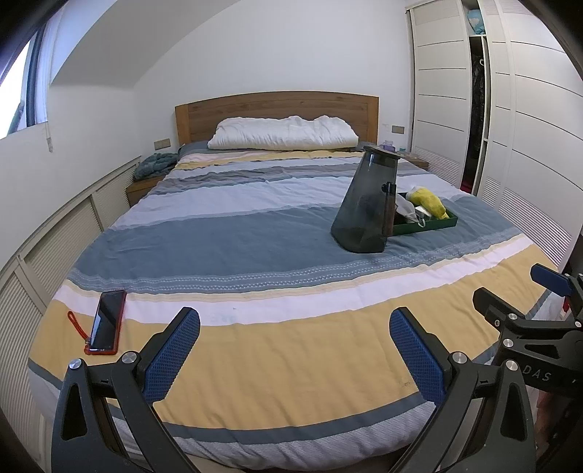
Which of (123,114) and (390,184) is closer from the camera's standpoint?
(390,184)

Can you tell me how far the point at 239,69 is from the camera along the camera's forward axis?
1.39m

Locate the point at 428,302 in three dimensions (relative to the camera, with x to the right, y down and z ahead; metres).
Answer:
(0.268, 0.114, 0.373)

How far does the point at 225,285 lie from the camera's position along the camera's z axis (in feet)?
1.42

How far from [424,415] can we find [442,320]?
0.621ft

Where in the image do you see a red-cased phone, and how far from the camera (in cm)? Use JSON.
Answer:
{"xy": [108, 322], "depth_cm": 32.6}

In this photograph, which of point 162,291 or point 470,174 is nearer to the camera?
point 162,291

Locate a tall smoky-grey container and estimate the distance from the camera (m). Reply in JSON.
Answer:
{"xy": [364, 204], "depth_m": 0.473}

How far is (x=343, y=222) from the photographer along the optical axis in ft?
1.74

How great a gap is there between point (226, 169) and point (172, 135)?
0.99 m

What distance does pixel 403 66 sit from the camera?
1.50 m

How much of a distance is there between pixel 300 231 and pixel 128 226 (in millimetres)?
621

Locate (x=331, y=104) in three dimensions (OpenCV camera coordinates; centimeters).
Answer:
(34.8, -120.9, 165.8)

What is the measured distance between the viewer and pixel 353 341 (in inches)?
12.74

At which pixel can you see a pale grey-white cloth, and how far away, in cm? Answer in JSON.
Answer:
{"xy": [408, 213], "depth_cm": 58.5}

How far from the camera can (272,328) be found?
35.2cm

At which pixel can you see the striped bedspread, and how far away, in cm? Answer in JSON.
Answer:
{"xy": [255, 226], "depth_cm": 62.4}

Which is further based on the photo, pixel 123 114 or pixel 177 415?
pixel 123 114

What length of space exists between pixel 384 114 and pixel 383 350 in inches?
86.51

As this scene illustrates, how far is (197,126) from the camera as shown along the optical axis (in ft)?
5.19

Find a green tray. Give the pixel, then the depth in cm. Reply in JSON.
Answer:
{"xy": [442, 223], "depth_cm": 60.1}

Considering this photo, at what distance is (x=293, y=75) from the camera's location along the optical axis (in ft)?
4.92
